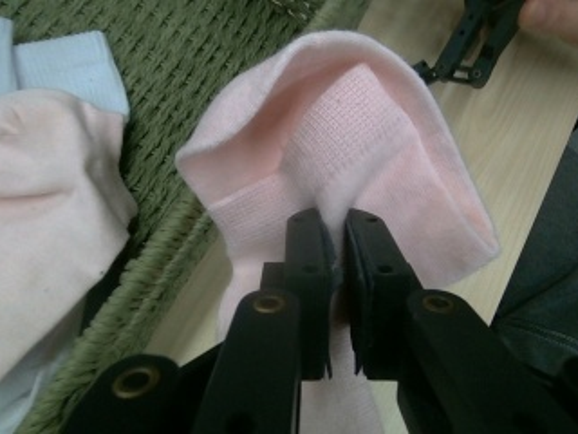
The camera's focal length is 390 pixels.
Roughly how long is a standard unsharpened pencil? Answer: About 19 cm (7.5 inches)
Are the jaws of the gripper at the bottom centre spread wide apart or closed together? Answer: Closed together
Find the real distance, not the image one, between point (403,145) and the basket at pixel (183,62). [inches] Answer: 7.3
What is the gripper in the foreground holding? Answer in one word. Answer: Sock
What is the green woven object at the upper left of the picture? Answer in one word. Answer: Basket
